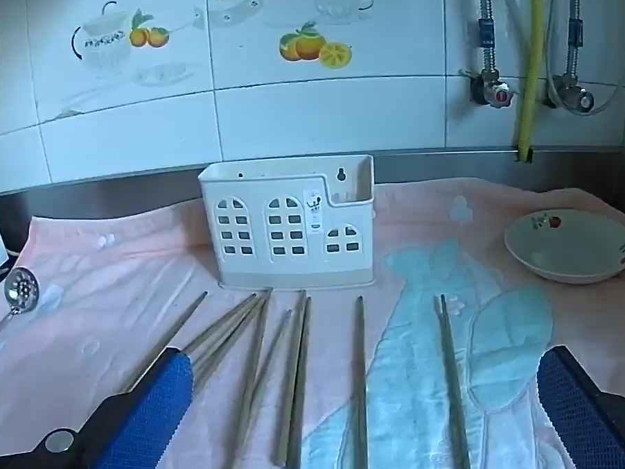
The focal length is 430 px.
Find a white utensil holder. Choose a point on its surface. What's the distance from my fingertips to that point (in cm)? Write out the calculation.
Where the fingertips would meet: at (365, 349), depth ≈ 12.9 cm
White utensil holder: at (287, 221), depth ≈ 46.2 cm
Forward = object depth − fingertip depth = 46.2 − 12.9 = 33.3 cm
Right of the fingertips ≈ -8.2 cm
Down from the fingertips ≈ -4.8 cm
Distance = √(forward² + right² + down²) = √(33.3² + (-8.2)² + (-4.8)²) = 34.6 cm
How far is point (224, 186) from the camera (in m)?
0.45
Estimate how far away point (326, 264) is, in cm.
48.7
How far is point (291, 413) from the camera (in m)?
0.33
